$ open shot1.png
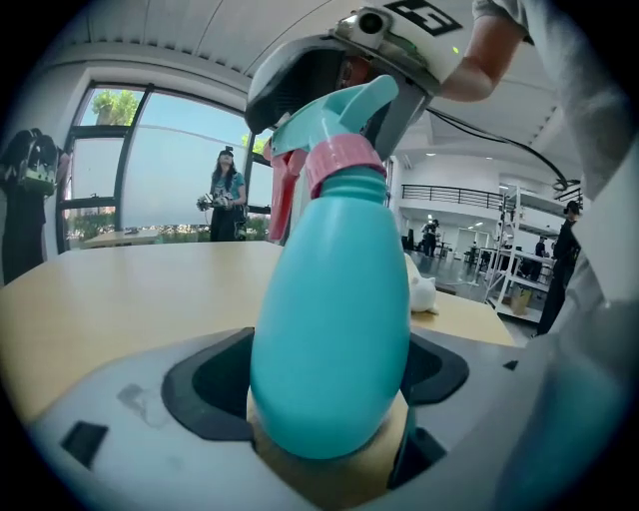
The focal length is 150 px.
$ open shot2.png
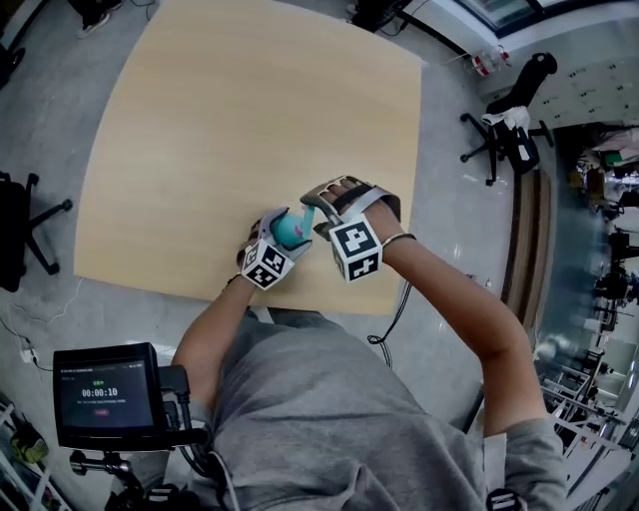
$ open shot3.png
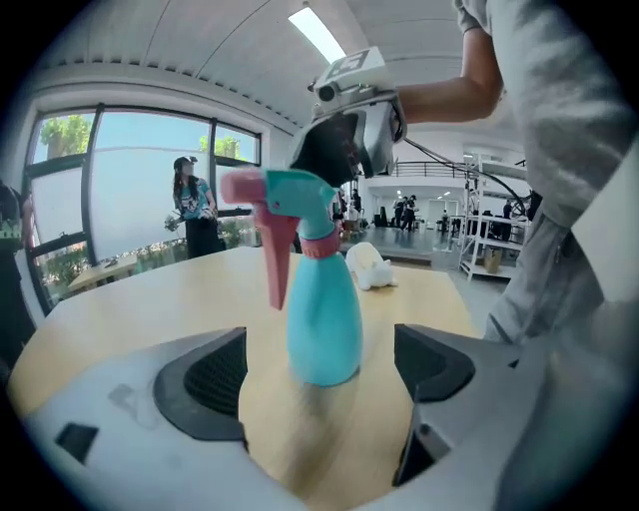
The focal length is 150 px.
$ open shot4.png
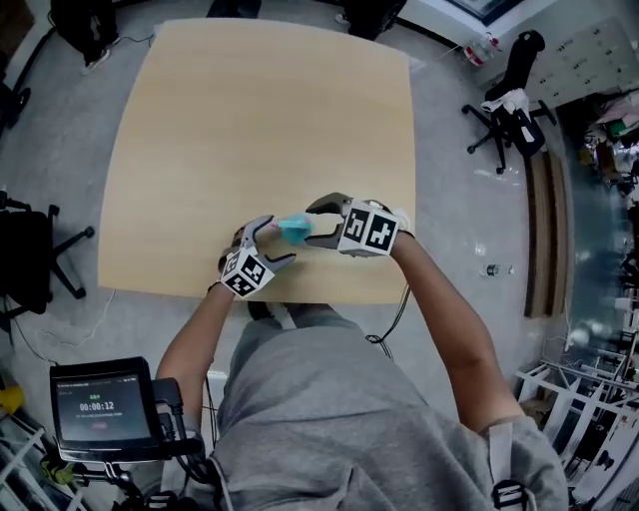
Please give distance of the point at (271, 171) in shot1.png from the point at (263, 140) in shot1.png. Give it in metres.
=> 0.58 m
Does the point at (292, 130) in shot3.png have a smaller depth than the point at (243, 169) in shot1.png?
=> Nope
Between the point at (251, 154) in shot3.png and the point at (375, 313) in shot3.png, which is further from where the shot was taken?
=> The point at (251, 154) in shot3.png
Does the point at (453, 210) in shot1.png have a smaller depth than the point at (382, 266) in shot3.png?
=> Nope
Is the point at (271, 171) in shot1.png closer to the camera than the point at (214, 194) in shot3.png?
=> Nope
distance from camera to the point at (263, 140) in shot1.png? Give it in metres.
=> 2.08 m
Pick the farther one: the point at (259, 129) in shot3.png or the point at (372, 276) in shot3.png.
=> The point at (259, 129) in shot3.png
